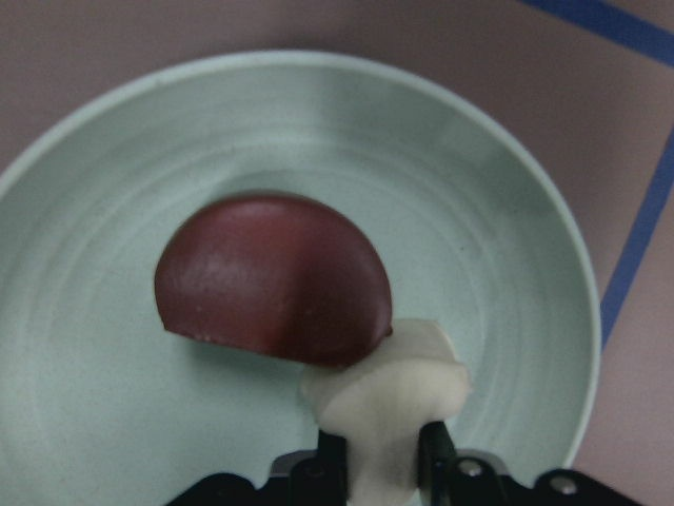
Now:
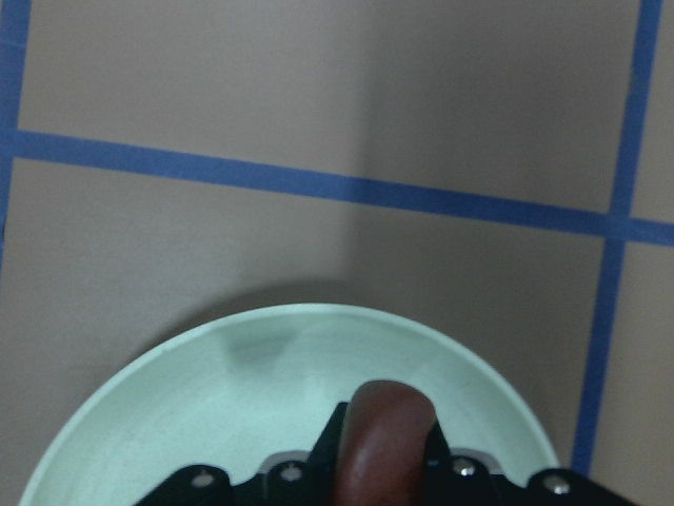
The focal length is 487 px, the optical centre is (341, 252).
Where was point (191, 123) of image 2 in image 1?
out of view
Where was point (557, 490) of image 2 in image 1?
on the gripper
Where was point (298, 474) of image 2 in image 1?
on the gripper
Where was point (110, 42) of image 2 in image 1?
out of view
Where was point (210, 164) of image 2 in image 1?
out of view
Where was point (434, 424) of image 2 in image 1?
on the gripper
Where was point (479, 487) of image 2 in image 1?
on the gripper
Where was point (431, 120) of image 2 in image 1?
out of view
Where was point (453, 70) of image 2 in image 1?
out of view
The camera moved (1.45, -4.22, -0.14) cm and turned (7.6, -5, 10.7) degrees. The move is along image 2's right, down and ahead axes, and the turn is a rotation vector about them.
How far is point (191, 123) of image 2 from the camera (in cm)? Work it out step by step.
Match in image 1: out of view, so can't triangulate
Estimated depth ~ 18.1 cm
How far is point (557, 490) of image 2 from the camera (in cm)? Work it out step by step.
Match in image 1: it moves with the camera, so can't triangulate
Estimated depth ~ 10.2 cm
